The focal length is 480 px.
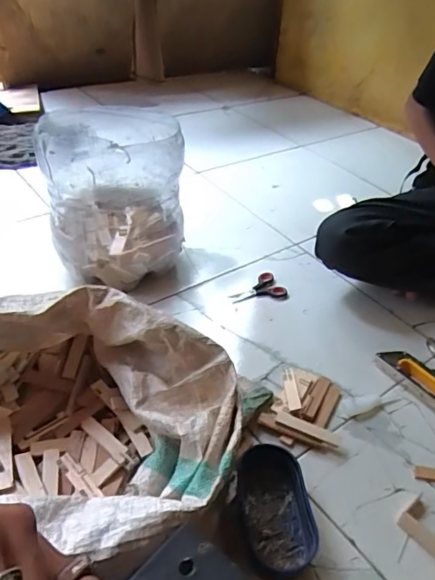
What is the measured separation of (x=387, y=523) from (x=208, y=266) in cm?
59.4

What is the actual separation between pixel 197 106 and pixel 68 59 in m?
0.438

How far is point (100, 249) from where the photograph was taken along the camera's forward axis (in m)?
0.870

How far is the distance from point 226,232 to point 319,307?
0.301 metres

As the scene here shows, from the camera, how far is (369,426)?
705mm

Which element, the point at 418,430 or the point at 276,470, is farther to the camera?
the point at 418,430

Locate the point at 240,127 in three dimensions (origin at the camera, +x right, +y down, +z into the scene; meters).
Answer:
(0.082, -0.555, 1.637)

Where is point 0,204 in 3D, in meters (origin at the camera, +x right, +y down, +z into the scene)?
(-0.505, -0.200, 1.171)

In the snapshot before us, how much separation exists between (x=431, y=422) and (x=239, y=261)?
1.684 ft

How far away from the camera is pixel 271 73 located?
1.881m

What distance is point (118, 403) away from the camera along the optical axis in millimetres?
679

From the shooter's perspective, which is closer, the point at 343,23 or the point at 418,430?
the point at 418,430

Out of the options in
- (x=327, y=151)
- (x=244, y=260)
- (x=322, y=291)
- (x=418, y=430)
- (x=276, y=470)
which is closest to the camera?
(x=276, y=470)

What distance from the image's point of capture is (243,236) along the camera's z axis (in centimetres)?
109.4

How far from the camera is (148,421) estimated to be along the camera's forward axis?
0.590 meters

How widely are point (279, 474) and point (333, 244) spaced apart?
0.398 m

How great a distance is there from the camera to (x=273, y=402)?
0.729 meters

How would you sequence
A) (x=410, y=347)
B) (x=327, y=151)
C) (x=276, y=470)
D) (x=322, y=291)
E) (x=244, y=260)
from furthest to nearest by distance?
(x=327, y=151), (x=244, y=260), (x=322, y=291), (x=410, y=347), (x=276, y=470)

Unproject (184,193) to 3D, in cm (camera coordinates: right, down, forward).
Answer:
(-7.7, -23.1, 115.7)

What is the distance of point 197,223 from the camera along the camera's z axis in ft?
3.514

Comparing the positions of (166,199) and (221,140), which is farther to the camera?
(221,140)

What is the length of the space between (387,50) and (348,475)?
1374 mm

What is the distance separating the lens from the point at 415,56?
1448mm
